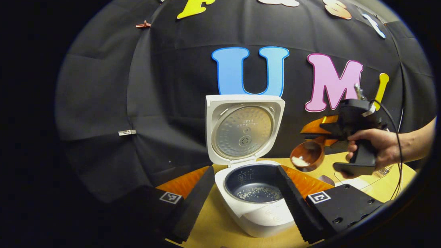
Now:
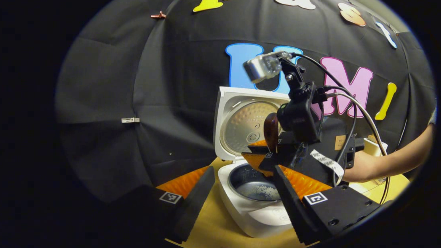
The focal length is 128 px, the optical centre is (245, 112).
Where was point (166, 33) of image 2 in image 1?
[153, 42]
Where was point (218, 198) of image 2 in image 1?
[216, 201]
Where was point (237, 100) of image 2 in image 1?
[224, 107]
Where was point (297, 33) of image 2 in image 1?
[281, 32]
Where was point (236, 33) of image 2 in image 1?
[221, 37]
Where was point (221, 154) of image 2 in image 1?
[215, 159]
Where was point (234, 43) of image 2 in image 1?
[220, 48]
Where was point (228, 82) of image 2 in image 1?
[216, 88]
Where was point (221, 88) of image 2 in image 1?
[207, 97]
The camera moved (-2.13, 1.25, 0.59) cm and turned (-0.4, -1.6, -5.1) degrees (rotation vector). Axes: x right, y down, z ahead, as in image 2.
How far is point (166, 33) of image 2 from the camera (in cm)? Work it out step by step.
Same point in image 1: (153, 42)
Lens distortion: too large to triangulate
Estimated depth: about 49.3 cm
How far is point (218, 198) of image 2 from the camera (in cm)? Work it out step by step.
Same point in image 1: (216, 201)
Lens distortion: too large to triangulate
Estimated depth: about 34.4 cm
